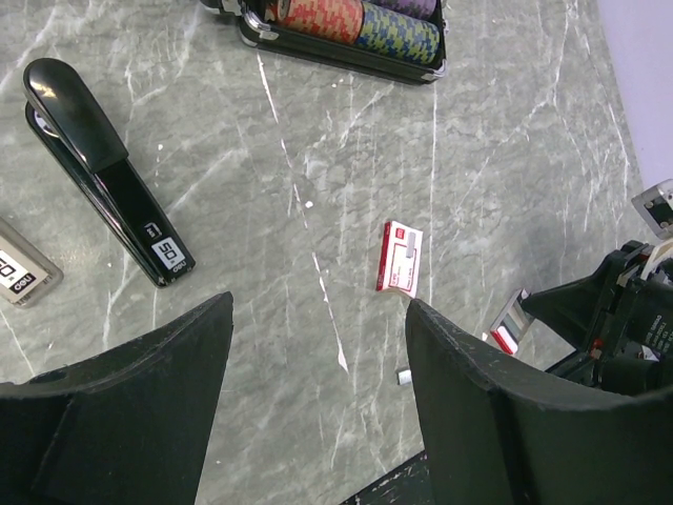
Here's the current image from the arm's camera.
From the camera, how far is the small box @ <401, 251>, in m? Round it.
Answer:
roughly 0.39 m
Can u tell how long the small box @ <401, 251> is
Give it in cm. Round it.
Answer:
roughly 6 cm
